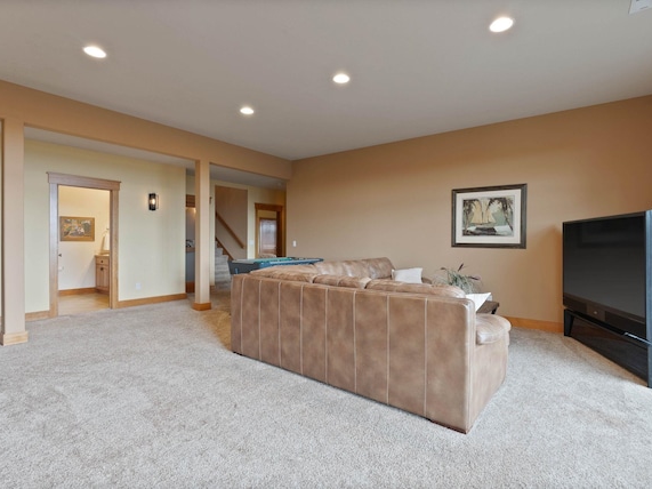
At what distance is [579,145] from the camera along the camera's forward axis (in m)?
3.89

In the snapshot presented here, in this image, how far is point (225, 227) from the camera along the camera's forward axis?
9218 millimetres

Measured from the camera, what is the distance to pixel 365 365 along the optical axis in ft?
7.48

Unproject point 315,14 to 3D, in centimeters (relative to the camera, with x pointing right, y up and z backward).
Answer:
(-7, 165, -233)

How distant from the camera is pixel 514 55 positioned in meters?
2.79

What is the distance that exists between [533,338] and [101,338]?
502 cm

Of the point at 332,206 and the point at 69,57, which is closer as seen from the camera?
the point at 69,57

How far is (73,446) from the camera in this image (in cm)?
183

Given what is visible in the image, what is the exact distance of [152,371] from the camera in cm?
283

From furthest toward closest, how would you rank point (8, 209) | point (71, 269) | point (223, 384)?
point (71, 269) → point (8, 209) → point (223, 384)

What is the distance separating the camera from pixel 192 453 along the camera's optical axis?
1.75 meters

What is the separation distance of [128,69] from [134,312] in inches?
141

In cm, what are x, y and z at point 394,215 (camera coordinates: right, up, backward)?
(116, 49, -541)

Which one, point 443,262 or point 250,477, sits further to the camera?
point 443,262

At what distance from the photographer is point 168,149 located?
481 centimetres

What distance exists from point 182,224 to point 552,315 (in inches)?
249

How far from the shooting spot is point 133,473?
5.25ft

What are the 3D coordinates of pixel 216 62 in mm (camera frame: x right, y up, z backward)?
(-1001, 1671, -3011)

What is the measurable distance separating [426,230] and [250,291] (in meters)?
3.11

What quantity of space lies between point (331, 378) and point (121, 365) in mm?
1961

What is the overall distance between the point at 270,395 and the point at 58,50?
341cm

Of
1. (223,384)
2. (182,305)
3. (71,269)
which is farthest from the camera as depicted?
(71,269)

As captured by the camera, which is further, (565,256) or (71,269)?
(71,269)
